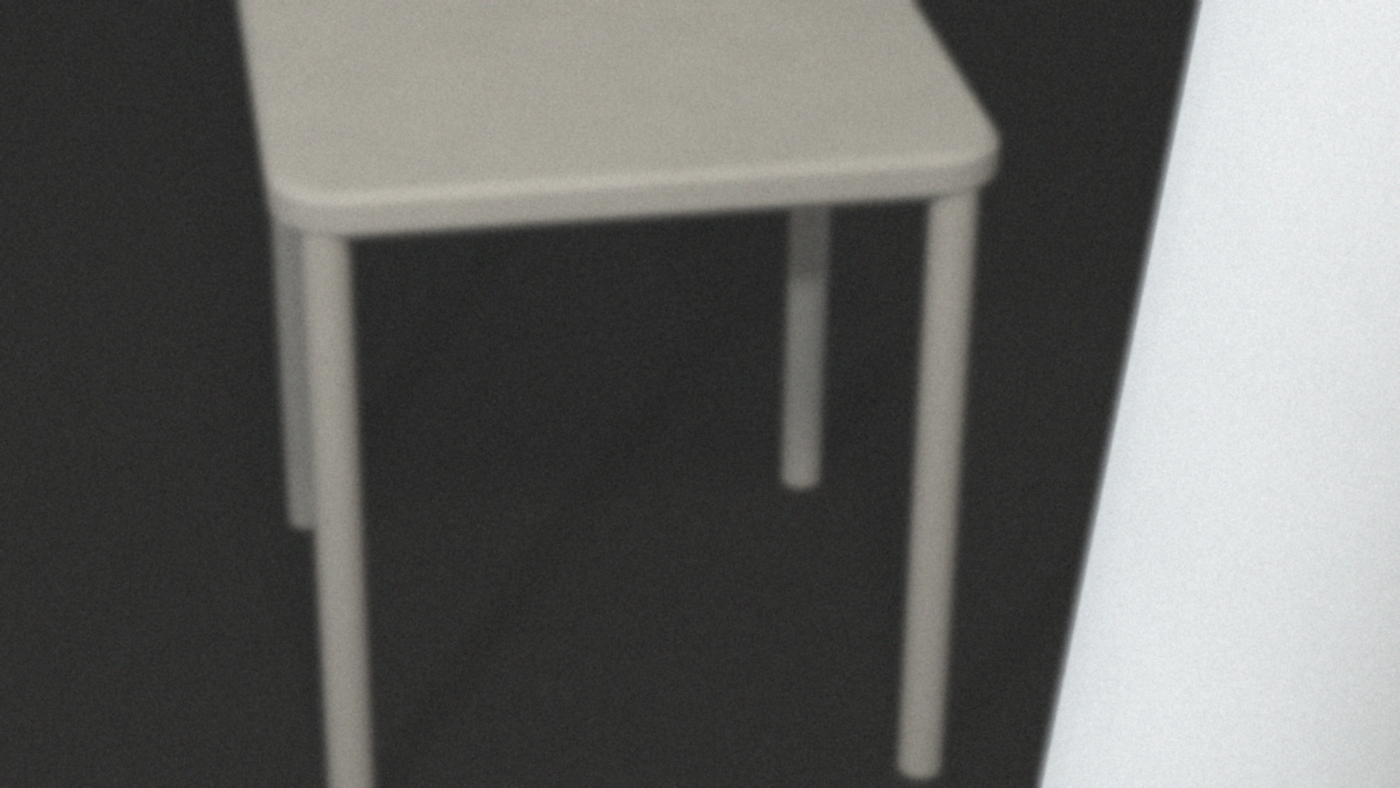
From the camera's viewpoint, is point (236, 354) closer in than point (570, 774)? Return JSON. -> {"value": false}
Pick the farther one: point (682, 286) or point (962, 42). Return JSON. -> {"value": "point (962, 42)"}
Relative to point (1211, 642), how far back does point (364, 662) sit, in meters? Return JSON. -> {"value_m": 1.67}
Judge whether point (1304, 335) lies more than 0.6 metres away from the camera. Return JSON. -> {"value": false}
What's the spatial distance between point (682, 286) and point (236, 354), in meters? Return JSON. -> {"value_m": 0.39}
